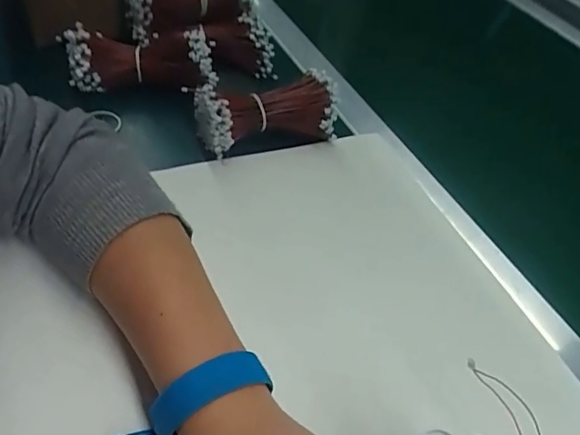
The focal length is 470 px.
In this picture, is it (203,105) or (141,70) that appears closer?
(203,105)

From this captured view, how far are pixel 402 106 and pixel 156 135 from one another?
0.363 meters

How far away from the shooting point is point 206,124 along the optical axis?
383 mm

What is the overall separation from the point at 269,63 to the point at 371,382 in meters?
0.328

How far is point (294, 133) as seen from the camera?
1.374 ft

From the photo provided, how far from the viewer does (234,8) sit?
458mm

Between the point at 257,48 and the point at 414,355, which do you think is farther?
the point at 257,48

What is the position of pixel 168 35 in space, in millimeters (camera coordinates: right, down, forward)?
(-113, -169, 434)

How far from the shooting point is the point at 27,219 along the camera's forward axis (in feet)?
0.939

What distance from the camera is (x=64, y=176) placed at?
28.0 cm

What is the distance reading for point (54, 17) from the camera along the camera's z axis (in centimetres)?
43.5

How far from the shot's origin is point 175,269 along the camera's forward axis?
264 mm

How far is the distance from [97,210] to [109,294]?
1.89 inches

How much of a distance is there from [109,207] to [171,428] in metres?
0.124

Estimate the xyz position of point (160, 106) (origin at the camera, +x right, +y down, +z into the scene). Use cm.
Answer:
(-11.8, -10.1, 42.4)

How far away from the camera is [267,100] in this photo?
0.395 m

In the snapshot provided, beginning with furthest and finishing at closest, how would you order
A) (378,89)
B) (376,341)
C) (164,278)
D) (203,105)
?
(378,89) → (376,341) → (203,105) → (164,278)

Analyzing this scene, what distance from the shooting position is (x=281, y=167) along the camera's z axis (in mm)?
409

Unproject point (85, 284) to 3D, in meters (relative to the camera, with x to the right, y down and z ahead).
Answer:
(-0.122, 0.040, 0.281)

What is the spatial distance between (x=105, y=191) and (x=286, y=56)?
316 millimetres

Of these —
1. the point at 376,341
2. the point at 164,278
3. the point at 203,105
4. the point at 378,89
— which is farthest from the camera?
the point at 378,89

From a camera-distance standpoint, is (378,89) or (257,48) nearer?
(257,48)

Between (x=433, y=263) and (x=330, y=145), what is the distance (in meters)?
0.144
